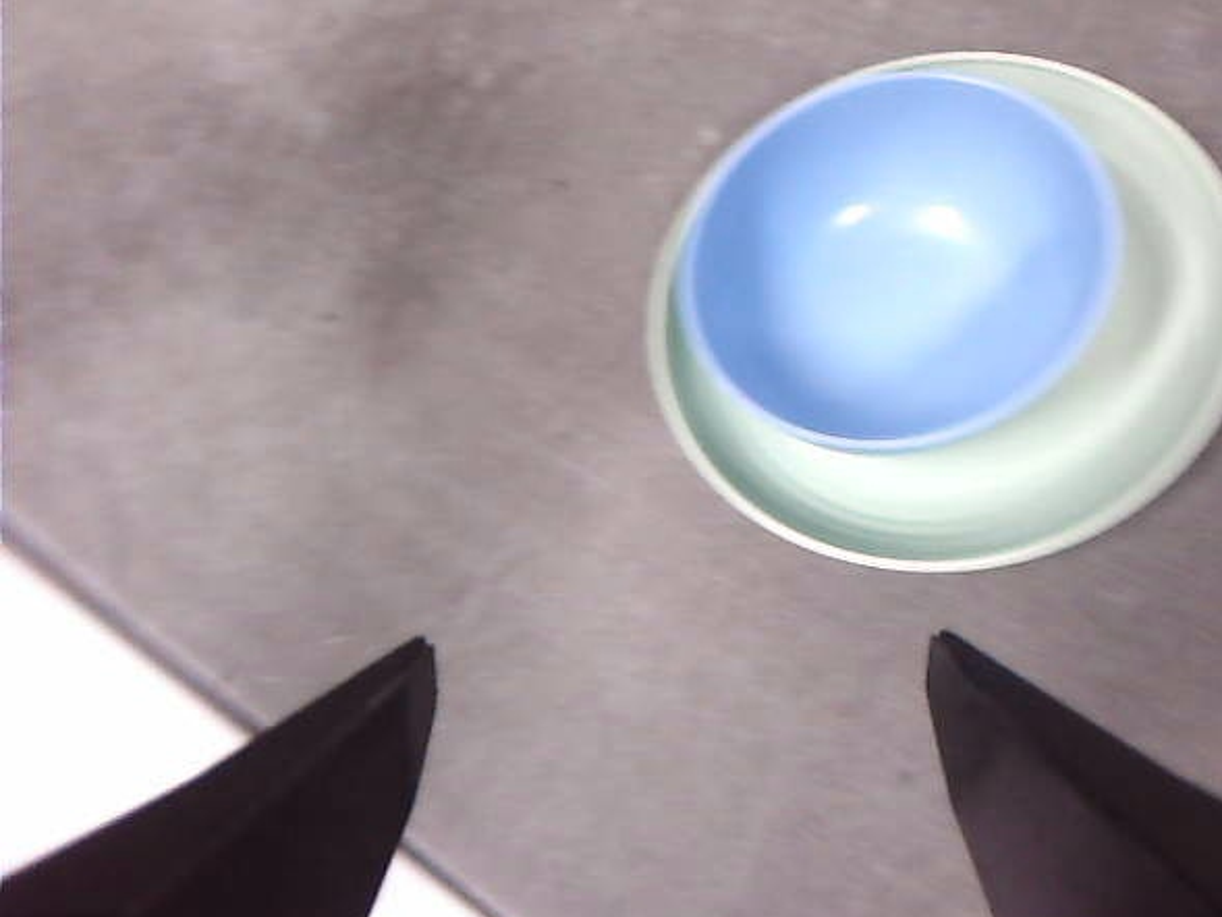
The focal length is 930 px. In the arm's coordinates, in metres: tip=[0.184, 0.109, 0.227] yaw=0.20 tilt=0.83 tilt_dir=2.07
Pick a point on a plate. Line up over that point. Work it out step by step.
Plate: at (1011, 494)
Where the gripper would land: (871, 776)
Gap right in the image ≈ 0.055 m
Gap up in the image ≈ 0.089 m
Image right, in the arm's axes = (cos(yaw), sin(yaw)) = (cos(0.20), sin(0.20)) = (0.980, 0.199)
Image up, in the arm's axes = (-sin(yaw), cos(yaw)) = (-0.199, 0.980)
Move = gap right × image right + gap up × image up = 0.055 × (0.980, 0.199) + 0.089 × (-0.199, 0.980) = (0.036, 0.098) m
New position = tip + move = (0.184, 0.109) + (0.036, 0.098) = (0.220, 0.207) m
Distance to move = √(0.036² + 0.098²) = 0.104 m
Lined up already (within 0.02 m)? 0.104 ≥ 0.02, so no
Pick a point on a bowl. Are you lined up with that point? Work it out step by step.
Bowl: at (901, 247)
Where the gripper would land: (871, 776)
Gap right in the image ≈ 0.027 m
Gap up in the image ≈ 0.195 m
Image right, in the arm's axes = (cos(yaw), sin(yaw)) = (cos(0.20), sin(0.20)) = (0.980, 0.199)
Image up, in the arm's axes = (-sin(yaw), cos(yaw)) = (-0.199, 0.980)
Move = gap right × image right + gap up × image up = 0.027 × (0.980, 0.199) + 0.195 × (-0.199, 0.980) = (-0.012, 0.196) m
New position = tip + move = (0.184, 0.109) + (-0.012, 0.196) = (0.172, 0.305) m
Distance to move = √((-0.012)² + 0.196²) = 0.196 m
Lined up (within 0.02 m)? 0.196 ≥ 0.02, so no
